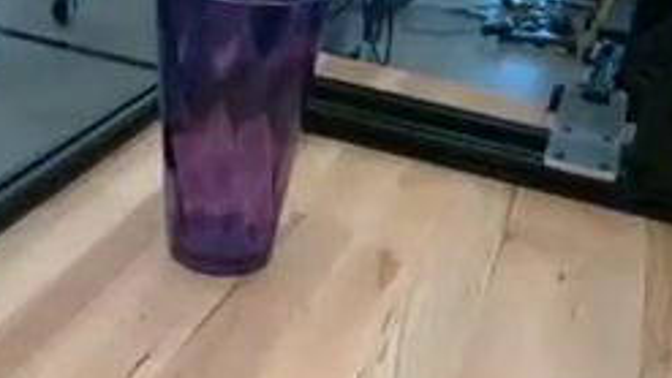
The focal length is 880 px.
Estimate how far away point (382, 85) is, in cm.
74.7
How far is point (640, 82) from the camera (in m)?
0.608
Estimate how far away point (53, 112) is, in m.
2.629
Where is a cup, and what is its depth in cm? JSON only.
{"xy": [240, 6], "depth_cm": 40.7}
